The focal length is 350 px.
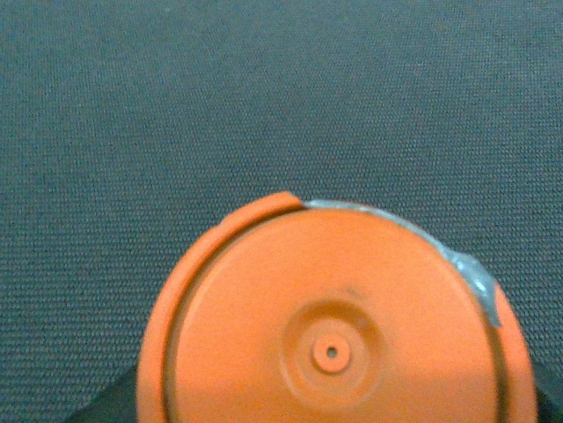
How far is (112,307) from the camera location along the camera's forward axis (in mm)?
127

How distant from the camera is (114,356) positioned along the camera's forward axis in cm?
12.0

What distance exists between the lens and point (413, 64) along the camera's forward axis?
0.620 ft

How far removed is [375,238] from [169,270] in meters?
0.09

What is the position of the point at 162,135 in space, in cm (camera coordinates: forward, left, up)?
(16.5, 5.8, 3.9)

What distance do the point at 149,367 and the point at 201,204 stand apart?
0.292ft

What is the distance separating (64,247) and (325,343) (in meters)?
0.12

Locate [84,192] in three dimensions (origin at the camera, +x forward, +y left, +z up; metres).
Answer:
(0.150, 0.086, 0.012)

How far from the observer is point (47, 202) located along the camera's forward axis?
5.84 inches

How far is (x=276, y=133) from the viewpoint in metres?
0.16

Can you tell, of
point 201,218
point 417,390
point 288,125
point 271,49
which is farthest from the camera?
point 271,49

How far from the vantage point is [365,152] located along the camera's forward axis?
0.16 meters

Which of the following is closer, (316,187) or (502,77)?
(316,187)

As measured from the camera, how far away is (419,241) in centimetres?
7.0

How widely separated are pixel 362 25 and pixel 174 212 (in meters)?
0.15

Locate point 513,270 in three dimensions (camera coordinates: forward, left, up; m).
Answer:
(0.132, -0.085, -0.019)

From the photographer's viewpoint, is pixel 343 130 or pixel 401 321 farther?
pixel 343 130

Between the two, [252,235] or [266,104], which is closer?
[252,235]

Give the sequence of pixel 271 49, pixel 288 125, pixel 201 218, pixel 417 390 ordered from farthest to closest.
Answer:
pixel 271 49 > pixel 288 125 > pixel 201 218 > pixel 417 390

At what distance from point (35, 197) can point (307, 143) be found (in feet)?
0.39

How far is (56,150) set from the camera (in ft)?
0.53

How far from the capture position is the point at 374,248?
69 mm

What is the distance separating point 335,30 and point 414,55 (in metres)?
0.05
